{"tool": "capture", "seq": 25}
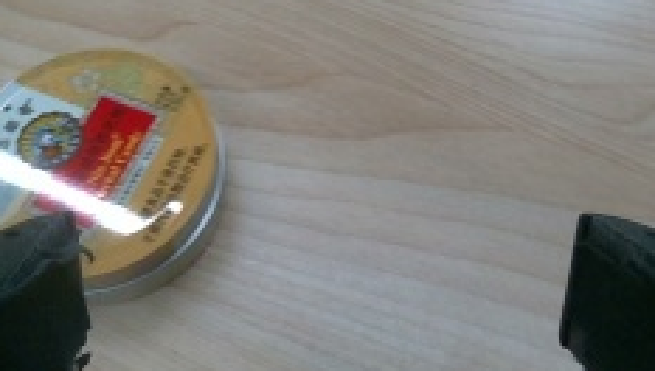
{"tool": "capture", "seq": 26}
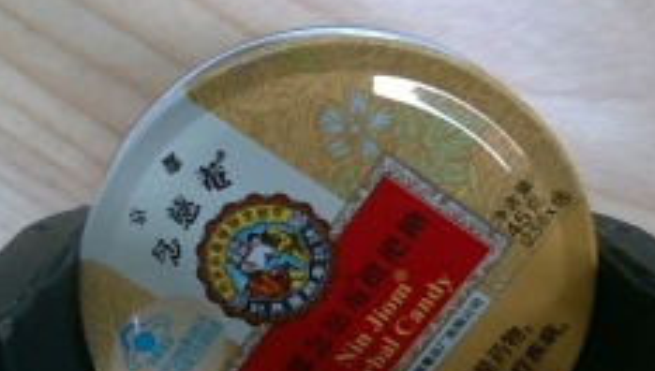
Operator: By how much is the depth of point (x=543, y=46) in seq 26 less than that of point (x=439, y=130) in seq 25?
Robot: 8 centimetres
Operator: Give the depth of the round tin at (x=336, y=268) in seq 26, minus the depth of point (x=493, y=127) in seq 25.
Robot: -12 centimetres
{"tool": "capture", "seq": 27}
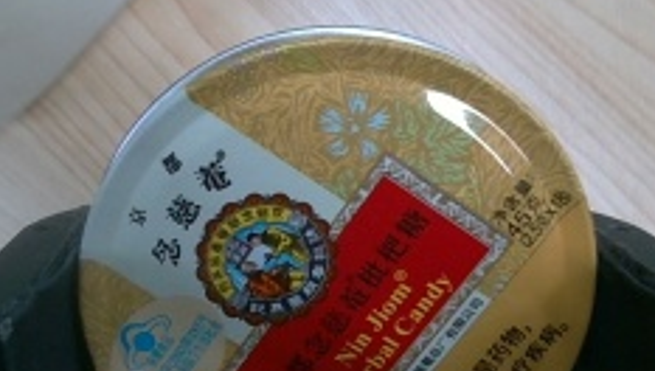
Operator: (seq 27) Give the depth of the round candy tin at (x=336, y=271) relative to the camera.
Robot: 7 centimetres
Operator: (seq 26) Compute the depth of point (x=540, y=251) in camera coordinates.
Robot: 7 centimetres
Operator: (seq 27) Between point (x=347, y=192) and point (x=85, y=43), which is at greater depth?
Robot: point (x=85, y=43)
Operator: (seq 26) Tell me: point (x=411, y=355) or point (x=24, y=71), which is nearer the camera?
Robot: point (x=411, y=355)
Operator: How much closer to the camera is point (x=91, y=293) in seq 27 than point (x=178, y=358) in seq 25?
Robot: 9 centimetres
